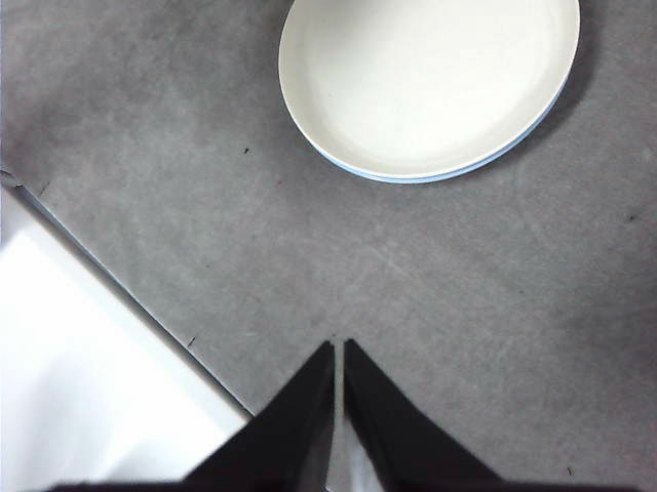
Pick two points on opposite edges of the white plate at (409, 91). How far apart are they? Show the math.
Physical size ≈ 18.8 cm
Edges: (282, 91), (559, 91)
Size in pixels = 559 - 282 = 277 px
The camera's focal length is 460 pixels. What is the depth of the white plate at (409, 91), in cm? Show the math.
Distance from the camera = focal length · physical size / size in pixels = 460 · 18.8 / 277 = 31.2 cm
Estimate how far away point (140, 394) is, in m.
0.359
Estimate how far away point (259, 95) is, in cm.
38.7
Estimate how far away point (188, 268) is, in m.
0.372
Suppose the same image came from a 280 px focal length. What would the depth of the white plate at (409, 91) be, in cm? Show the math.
Distance from the camera = focal length · physical size / size in pixels = 280 · 18.8 / 277 = 19.0 cm
